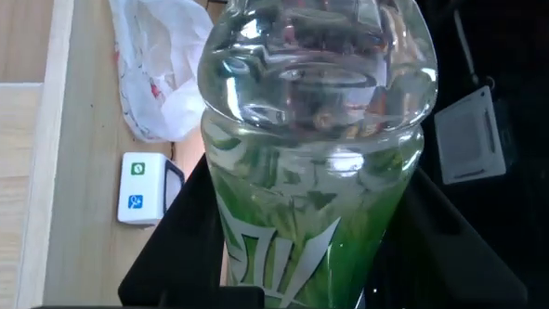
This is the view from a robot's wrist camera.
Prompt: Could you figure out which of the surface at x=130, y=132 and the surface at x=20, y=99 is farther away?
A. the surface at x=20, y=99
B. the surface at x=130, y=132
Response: B

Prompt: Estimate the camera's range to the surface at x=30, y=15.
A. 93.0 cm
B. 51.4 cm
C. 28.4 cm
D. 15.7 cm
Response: C

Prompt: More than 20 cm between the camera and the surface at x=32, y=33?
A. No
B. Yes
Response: B

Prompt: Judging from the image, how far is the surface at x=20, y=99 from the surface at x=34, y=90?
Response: 1.3 cm

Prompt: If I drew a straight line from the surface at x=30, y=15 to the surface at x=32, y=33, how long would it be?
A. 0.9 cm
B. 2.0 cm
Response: B

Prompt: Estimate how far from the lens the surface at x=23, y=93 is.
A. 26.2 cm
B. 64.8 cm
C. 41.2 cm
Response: A

